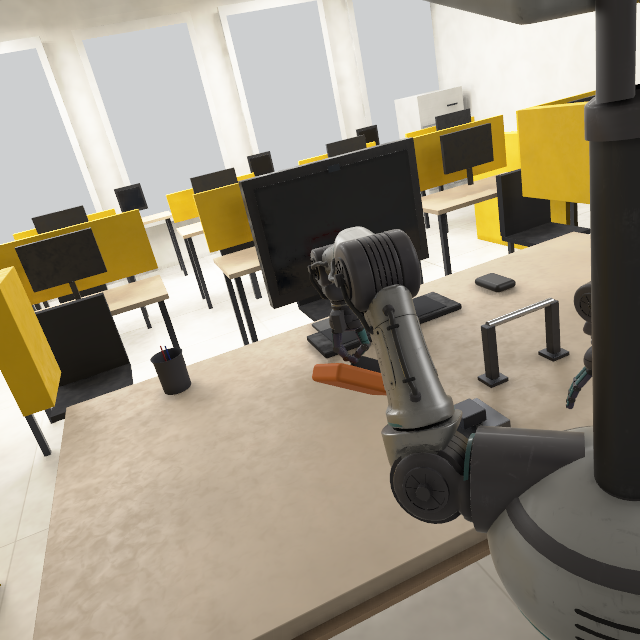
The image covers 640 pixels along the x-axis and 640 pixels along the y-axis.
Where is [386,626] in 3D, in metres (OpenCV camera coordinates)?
(0.203, 0.935, 1.620)

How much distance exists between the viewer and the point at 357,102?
6.831m

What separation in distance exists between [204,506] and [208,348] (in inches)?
111.31

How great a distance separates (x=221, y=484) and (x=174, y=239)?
499.0 cm

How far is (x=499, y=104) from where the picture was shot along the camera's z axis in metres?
6.100

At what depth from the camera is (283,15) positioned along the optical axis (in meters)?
6.089

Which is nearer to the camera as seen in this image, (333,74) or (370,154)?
(370,154)

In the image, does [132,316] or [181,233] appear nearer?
[181,233]

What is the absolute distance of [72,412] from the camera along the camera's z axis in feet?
5.659

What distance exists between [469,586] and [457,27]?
6465 millimetres

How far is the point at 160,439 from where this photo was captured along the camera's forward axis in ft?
4.787

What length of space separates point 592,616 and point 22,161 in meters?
6.433

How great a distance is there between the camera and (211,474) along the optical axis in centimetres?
126.5

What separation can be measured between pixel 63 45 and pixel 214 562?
20.109 feet

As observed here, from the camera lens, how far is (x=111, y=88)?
5681 millimetres

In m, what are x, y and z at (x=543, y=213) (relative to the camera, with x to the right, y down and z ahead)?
(1.423, -0.678, 3.380)

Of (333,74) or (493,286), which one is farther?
(333,74)

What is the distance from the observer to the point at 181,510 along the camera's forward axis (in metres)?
1.168

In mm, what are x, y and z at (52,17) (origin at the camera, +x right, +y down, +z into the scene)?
(-2735, -3093, 5429)

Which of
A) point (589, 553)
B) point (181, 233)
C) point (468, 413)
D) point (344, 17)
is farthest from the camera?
point (344, 17)

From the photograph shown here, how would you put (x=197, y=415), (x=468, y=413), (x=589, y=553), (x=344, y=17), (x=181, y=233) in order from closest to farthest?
1. (x=589, y=553)
2. (x=468, y=413)
3. (x=197, y=415)
4. (x=181, y=233)
5. (x=344, y=17)

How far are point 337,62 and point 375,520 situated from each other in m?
6.625

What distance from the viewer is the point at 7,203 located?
18.501 feet
